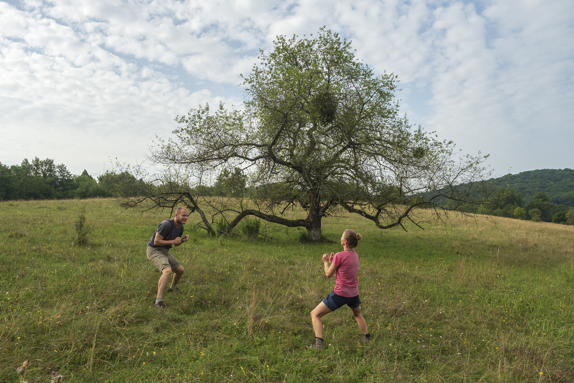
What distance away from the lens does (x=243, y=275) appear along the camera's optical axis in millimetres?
7742

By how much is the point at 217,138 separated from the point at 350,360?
10586 mm

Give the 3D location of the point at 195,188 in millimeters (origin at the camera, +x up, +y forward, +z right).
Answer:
(160, 13398, -4275)

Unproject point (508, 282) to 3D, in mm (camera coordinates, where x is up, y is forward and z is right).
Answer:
(-2686, 8500, 6549)

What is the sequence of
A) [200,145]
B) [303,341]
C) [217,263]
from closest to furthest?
[303,341]
[217,263]
[200,145]

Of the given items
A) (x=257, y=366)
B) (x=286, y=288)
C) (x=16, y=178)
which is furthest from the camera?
(x=16, y=178)

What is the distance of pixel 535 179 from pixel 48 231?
337 feet

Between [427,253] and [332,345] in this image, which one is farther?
[427,253]

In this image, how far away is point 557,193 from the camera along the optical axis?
73188 mm

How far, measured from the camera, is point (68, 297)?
221 inches

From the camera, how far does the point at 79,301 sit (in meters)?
5.62

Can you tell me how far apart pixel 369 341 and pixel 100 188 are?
221 ft

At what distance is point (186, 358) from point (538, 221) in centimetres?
4982

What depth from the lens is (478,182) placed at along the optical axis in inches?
493

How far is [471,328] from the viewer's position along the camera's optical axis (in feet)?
18.1

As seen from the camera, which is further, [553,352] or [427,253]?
[427,253]

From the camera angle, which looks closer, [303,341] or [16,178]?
[303,341]

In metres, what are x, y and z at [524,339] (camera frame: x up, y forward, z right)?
(-2.55, 4.96, 4.09)

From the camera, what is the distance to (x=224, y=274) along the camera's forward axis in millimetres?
8008

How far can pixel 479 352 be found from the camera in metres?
4.70

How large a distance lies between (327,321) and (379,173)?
844cm

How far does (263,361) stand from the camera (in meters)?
4.18

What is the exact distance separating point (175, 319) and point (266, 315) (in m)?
1.71
